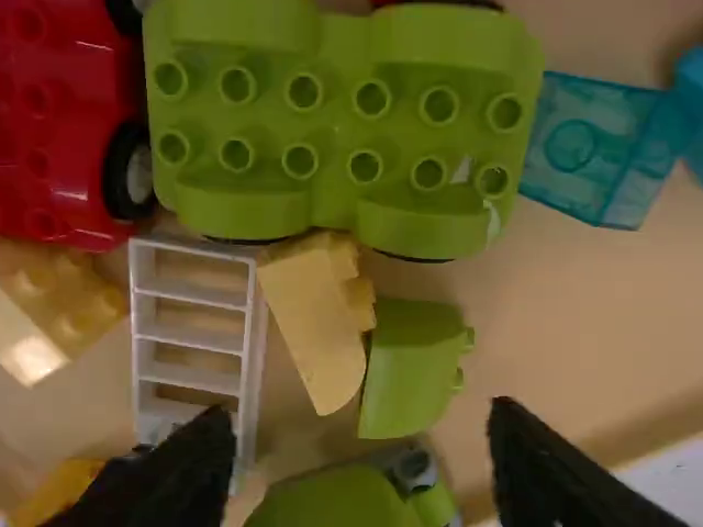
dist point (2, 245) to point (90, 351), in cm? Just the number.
5.4
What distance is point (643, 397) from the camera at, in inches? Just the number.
6.1
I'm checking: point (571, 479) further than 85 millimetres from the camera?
No.
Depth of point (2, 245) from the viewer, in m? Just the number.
0.121
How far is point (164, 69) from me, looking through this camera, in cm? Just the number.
10.3
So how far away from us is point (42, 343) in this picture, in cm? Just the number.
12.2
